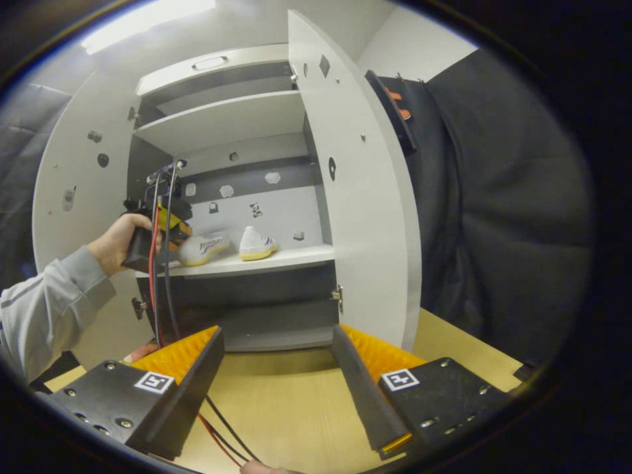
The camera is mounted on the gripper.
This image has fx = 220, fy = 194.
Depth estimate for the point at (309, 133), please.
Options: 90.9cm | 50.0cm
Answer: 50.0cm
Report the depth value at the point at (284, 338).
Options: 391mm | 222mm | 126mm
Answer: 391mm
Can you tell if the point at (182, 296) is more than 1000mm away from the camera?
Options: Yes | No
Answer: No
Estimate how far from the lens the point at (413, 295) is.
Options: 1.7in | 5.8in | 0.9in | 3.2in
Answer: 5.8in
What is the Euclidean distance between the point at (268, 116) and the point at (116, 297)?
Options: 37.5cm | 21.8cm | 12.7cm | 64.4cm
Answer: 64.4cm
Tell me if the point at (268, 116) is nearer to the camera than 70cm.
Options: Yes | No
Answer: Yes
